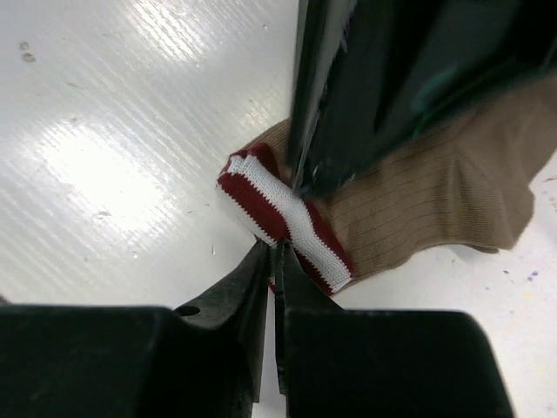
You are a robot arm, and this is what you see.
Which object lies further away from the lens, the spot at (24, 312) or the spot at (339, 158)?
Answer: The spot at (339, 158)
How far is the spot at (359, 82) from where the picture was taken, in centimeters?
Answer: Approximately 10.2 centimeters
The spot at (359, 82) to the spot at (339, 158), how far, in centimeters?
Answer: Approximately 2.7 centimeters
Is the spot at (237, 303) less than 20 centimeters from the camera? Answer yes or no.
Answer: Yes
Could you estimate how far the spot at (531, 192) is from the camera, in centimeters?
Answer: Approximately 16.8 centimeters
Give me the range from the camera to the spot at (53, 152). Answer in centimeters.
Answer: Approximately 14.6 centimeters
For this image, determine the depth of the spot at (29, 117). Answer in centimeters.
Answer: Approximately 14.4 centimeters
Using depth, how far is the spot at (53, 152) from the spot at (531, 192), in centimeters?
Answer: Approximately 22.4 centimeters
